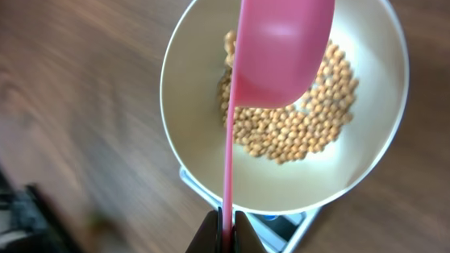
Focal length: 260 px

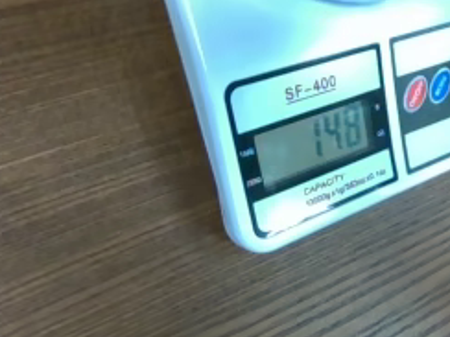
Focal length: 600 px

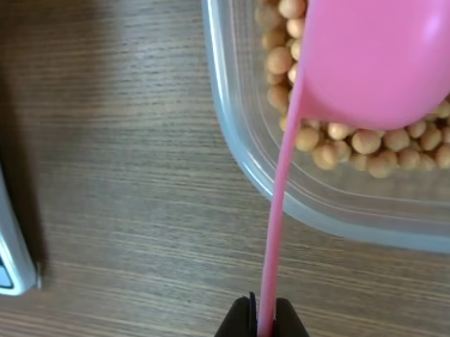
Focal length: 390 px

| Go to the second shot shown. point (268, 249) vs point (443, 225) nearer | point (268, 249) |
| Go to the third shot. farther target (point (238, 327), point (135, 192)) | point (135, 192) |
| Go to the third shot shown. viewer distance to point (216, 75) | 9.7 centimetres |
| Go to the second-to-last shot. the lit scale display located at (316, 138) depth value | 21.1 centimetres |
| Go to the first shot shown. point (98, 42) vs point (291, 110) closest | point (291, 110) |
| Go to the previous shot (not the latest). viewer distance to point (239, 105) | 19.5 centimetres |
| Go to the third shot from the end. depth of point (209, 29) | 21.7 centimetres |
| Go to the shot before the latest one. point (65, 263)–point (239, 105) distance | 7.5 centimetres |
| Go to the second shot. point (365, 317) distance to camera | 24.8 centimetres |
